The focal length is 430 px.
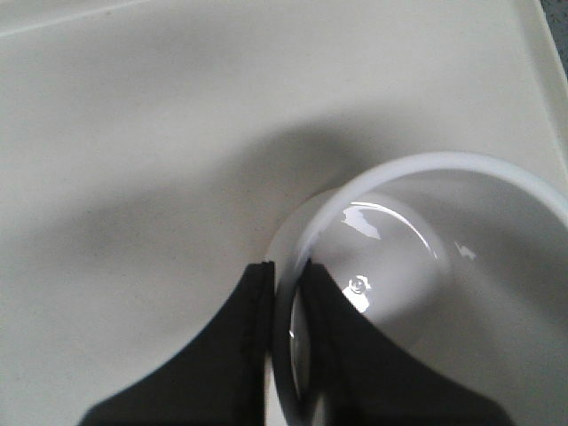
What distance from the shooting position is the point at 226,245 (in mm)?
186

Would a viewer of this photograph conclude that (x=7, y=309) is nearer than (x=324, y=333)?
No

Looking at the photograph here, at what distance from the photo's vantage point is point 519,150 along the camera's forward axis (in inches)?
8.68

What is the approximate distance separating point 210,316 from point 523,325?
0.12m

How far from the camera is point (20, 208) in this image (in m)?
0.17

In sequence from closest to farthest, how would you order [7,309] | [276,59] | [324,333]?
[324,333] < [7,309] < [276,59]

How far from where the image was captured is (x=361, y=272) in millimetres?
182

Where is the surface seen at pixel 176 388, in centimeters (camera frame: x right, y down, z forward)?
(-1.6, 2.8, 6.3)

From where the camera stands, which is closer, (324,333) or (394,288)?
(324,333)

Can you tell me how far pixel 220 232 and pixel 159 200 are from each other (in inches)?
1.12

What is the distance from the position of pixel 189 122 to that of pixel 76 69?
0.158 feet

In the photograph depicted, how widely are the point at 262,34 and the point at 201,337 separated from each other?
0.493ft

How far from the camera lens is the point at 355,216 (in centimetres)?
17.9

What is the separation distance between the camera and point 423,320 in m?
0.18

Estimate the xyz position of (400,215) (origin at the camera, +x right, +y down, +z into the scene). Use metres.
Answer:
(0.048, 0.009, 0.179)

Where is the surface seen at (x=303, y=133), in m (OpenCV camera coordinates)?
(0.008, -0.027, 0.196)

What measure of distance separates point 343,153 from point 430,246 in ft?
0.18

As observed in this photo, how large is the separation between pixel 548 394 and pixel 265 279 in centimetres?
9.5

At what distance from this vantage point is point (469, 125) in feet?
0.71

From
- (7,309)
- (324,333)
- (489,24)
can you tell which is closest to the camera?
(324,333)

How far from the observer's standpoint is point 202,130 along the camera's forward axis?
186mm

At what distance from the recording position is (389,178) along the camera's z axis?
4.53 inches

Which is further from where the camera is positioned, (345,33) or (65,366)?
(345,33)
